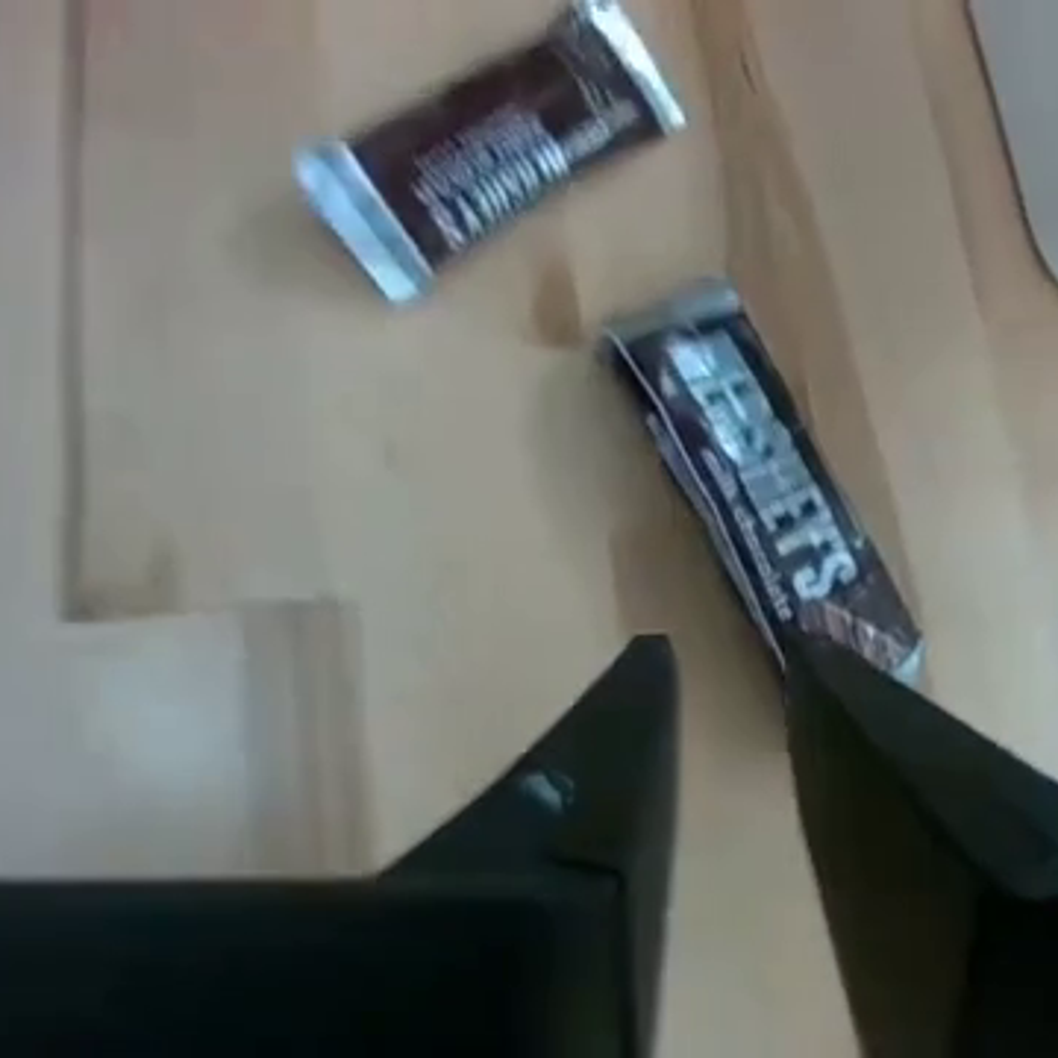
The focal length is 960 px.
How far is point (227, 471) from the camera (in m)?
0.157
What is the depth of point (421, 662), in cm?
15.7
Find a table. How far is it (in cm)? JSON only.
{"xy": [201, 442], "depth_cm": 15.7}
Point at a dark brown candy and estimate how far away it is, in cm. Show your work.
Pixel: (771, 486)
Opposite edges: (710, 532), (826, 468)
Apparent size = sqrt((826 - 710)^2 + (532 - 468)^2) = 132 px
True size: about 2.5 cm
Distance from the camera = focal length * true size / apparent size = 960 * 2.5 / 132 = 18.2 cm
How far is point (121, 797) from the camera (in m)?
0.141
